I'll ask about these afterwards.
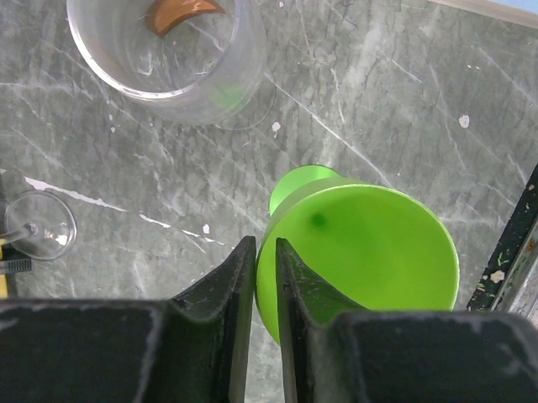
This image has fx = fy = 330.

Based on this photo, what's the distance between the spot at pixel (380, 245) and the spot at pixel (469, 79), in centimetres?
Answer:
About 19.5 cm.
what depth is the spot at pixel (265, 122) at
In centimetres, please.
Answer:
About 28.4 cm.
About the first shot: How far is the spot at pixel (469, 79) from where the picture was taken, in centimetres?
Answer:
About 27.0 cm.
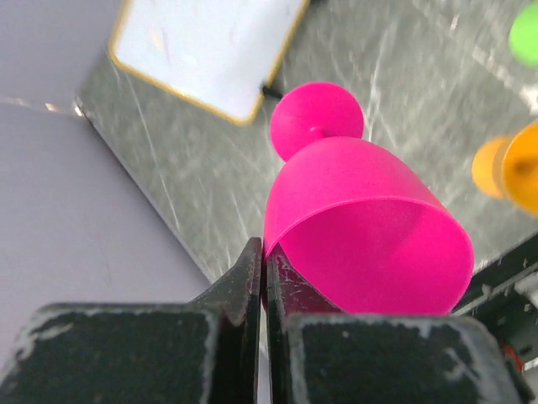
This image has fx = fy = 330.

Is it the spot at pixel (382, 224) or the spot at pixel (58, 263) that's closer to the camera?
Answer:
The spot at pixel (382, 224).
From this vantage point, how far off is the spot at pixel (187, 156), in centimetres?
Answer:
About 57.4 cm.
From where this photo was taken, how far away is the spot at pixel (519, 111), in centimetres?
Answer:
About 38.6 cm.
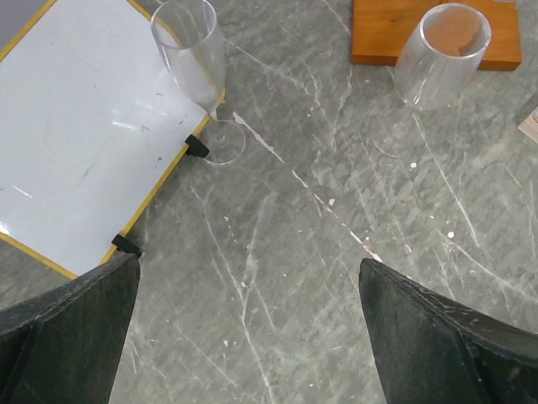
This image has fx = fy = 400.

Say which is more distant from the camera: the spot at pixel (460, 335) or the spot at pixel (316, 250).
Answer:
The spot at pixel (316, 250).
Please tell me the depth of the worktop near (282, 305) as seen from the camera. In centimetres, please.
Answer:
About 44.7 cm.
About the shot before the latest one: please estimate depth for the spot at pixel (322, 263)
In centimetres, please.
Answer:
About 18.0 cm.
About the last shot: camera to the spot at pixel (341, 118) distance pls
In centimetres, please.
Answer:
About 52.1 cm.
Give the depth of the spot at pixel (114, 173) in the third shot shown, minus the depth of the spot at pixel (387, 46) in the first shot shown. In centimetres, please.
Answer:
18.0 cm.
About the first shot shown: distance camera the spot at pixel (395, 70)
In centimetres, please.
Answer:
About 27.1 cm.
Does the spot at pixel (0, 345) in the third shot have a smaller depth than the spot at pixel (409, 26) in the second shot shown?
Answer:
Yes.
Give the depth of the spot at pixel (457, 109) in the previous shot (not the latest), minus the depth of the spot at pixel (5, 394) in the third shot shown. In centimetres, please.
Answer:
34.2 cm.
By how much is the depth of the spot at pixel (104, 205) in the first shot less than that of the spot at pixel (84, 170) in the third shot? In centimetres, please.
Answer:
12.8 cm.
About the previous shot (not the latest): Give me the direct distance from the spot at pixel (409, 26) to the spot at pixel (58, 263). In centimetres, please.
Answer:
About 55.7 cm.
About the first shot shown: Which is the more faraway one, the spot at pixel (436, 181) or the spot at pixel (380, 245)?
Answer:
The spot at pixel (436, 181).
